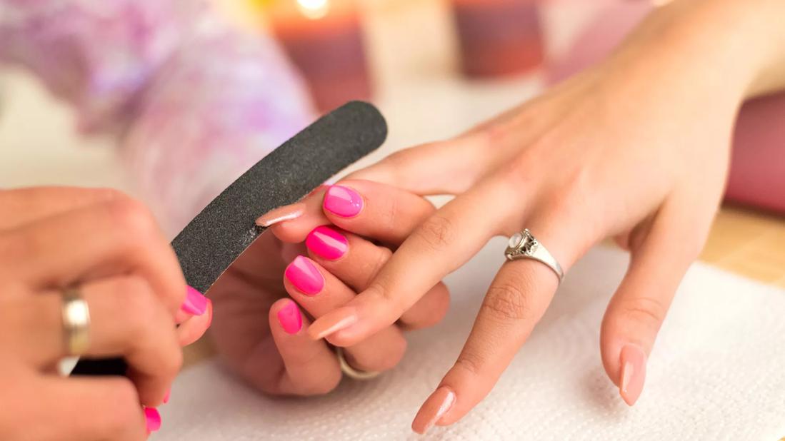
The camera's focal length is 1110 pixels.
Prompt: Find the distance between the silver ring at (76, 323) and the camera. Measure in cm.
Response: It's 31.0 cm away.

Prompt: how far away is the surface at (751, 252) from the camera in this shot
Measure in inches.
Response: About 20.6 in from the camera.

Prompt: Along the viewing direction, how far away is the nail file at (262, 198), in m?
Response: Somewhere near 0.412 m.

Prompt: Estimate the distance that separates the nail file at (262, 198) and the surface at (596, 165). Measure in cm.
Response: roughly 14.3 cm

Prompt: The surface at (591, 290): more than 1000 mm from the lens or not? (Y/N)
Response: N

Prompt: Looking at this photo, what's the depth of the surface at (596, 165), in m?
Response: 0.462 m from the camera.

